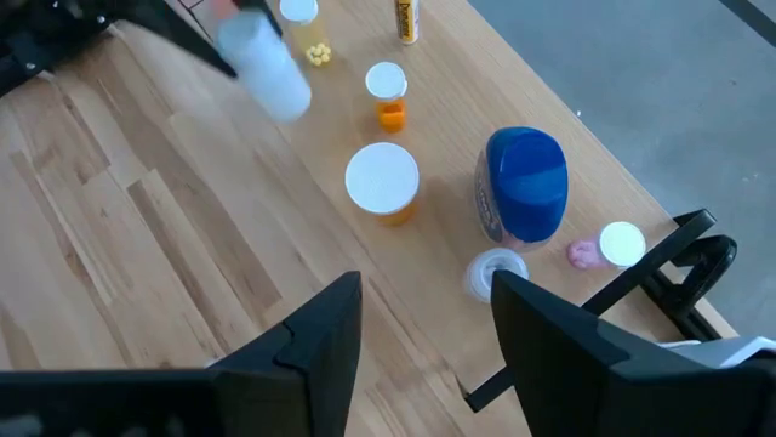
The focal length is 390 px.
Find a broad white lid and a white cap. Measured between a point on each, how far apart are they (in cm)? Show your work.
Broad white lid: at (621, 240), depth ≈ 22.7 cm
White cap: at (381, 174), depth ≈ 24.1 cm
Gap in the image plane ≈ 14.6 cm
Depth gap = 24.1 - 22.7 = 1.4 cm
Straight-line distance = sqrt(gap in the image plane^2 + depth gap^2) = sqrt(14.6^2 + 1.4^2) = 14.7 cm
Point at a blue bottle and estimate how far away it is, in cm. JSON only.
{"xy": [521, 177], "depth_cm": 21.0}
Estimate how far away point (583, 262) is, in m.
0.274
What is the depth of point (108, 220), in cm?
47.4
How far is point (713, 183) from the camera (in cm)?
128.3
